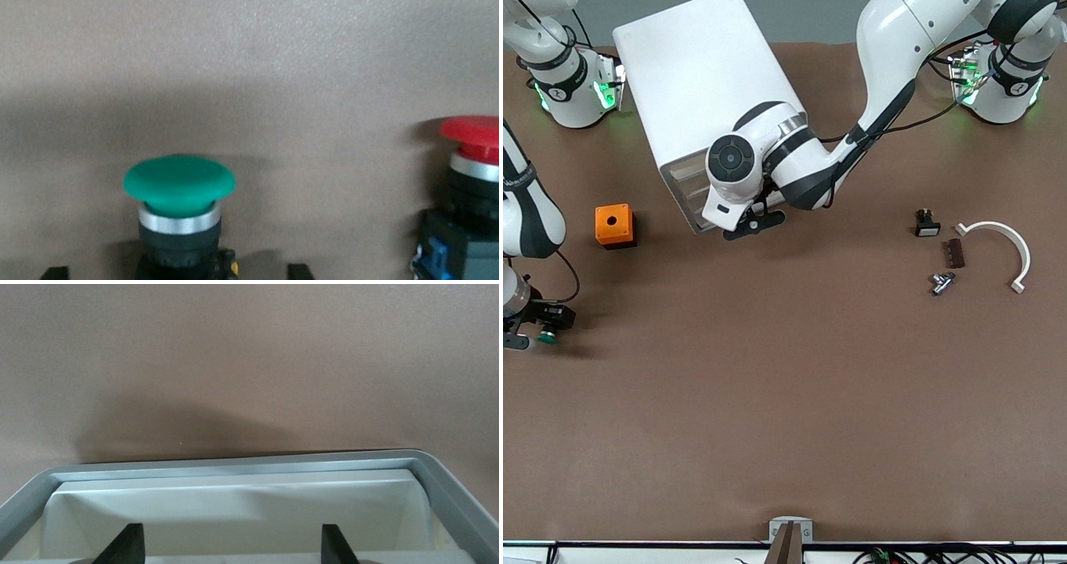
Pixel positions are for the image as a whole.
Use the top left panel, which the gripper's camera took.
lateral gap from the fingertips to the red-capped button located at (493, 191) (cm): right by 10
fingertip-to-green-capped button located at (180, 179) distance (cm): 5
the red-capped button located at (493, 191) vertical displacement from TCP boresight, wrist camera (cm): up by 4
